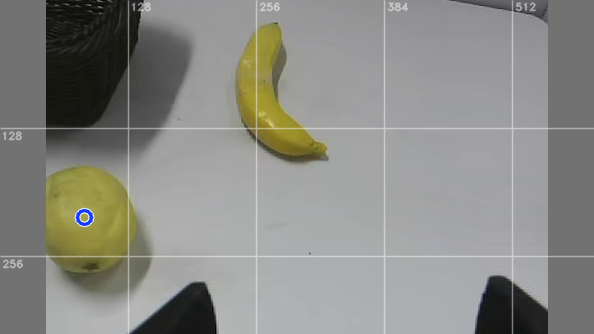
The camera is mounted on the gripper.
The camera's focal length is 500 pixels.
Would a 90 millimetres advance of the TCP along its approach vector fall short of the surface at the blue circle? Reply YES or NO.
YES
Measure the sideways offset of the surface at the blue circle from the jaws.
171 millimetres to the left
